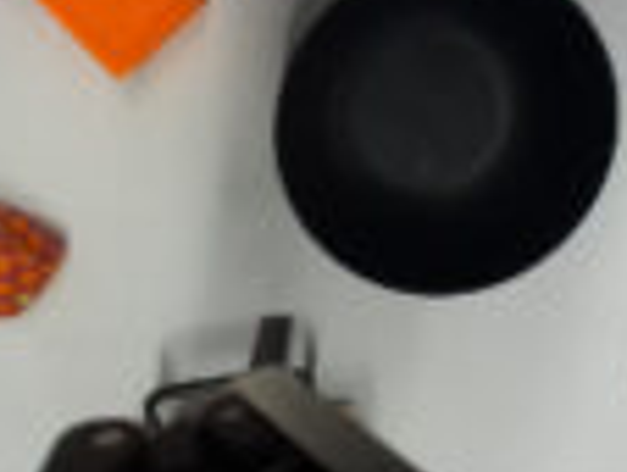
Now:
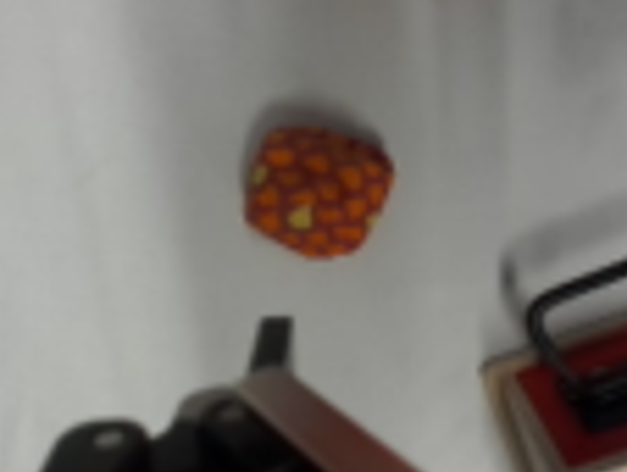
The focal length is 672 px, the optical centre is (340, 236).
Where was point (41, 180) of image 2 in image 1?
out of view
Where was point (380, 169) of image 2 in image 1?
[39, 258]
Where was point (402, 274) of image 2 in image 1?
[73, 340]
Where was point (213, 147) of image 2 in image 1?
out of view
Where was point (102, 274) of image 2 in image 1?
out of view
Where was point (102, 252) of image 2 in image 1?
out of view
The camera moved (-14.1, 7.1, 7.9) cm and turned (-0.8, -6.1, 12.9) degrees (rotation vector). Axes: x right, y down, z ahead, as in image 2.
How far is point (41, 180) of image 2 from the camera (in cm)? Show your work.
In image 1: out of view, so can't triangulate
Depth ≈ 34.1 cm
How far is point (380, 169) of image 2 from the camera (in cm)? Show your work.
In image 1: (39, 258)
Lens distortion: small
Corrected for the turn = (39, 258) rotated by (0.8, 6.1, -12.9) degrees = (132, 304)
Parallax in x = 132 − 380 = -248 px
Pixels from centre = 132 − 340 = -208 px
Depth = (focal length × move right − pixels from centre × move ahead) / parallax = (672 × (-14.1) − (-208) × 7.9) / (-248) = (-9475.2 − (-1643.2)) / (-248) = -7832 / (-248) = 31.6 cm
